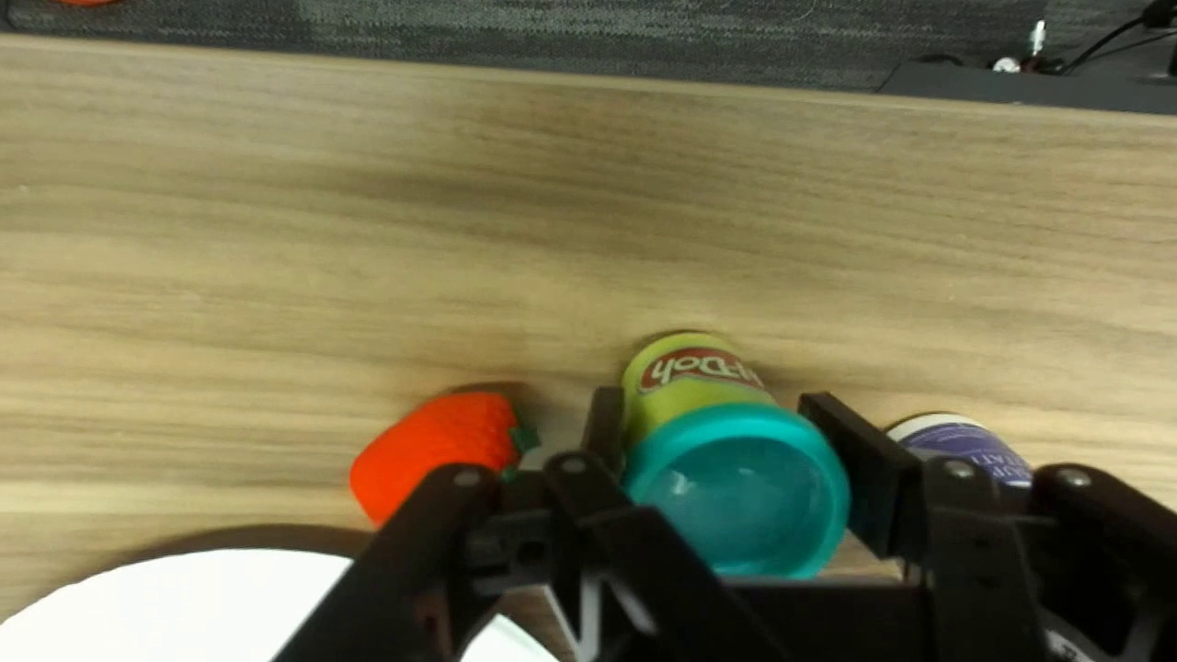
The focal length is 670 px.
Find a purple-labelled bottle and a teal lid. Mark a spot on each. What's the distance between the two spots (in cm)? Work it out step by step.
Purple-labelled bottle: pixel (933, 435), depth: about 19.6 cm
Teal lid: pixel (737, 470), depth: about 15.4 cm
Gap in the image plane: about 6.6 cm
Depth gap = 19.6 - 15.4 = 4.2 cm
Distance = sqrt(gap in the image plane^2 + depth gap^2) = sqrt(6.6^2 + 4.2^2) = 7.8 cm
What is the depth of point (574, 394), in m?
0.195
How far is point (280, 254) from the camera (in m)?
0.171
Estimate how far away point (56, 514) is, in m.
0.199
